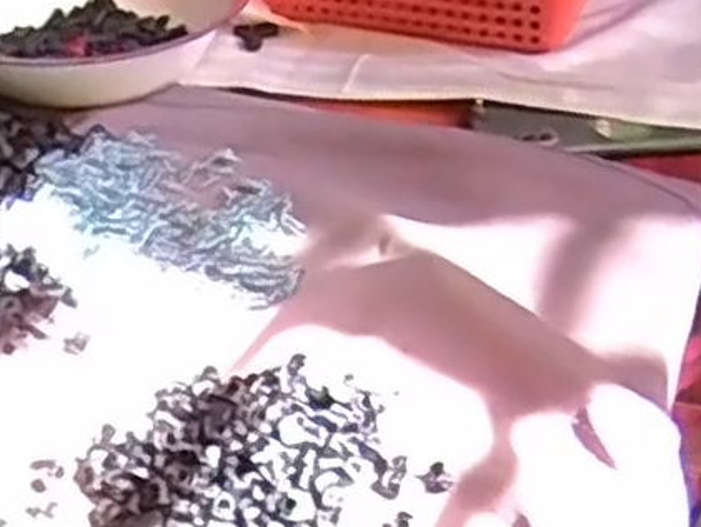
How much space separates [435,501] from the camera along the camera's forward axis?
1.684ft

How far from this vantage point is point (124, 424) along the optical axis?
0.558m

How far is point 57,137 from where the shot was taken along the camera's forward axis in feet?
2.567

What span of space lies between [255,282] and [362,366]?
102mm

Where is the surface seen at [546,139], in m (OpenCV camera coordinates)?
(0.135, -0.085, 0.765)

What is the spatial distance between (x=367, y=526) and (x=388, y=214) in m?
0.241

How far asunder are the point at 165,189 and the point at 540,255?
0.249 metres

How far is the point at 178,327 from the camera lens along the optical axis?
625mm

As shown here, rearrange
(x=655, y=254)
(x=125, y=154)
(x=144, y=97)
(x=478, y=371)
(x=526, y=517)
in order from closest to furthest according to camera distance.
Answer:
(x=526, y=517), (x=478, y=371), (x=655, y=254), (x=125, y=154), (x=144, y=97)

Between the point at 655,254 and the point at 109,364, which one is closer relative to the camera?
the point at 109,364

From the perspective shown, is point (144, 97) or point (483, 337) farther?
point (144, 97)

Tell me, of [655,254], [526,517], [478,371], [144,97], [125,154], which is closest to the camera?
[526,517]

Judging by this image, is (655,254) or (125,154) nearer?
(655,254)

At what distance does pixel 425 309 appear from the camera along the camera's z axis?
23.39 inches

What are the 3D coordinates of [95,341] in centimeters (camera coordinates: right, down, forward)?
(-14.1, 4.3, 61.5)

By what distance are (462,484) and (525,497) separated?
30 millimetres

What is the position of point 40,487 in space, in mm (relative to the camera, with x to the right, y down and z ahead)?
(-148, 107, 532)

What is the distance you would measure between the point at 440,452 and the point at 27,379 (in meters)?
0.226

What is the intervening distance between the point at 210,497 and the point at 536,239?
0.904 ft

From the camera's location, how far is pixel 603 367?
57.3 centimetres

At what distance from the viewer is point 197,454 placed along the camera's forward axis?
52.9 cm

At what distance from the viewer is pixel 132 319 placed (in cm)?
63.0

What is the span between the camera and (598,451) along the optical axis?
0.533 meters
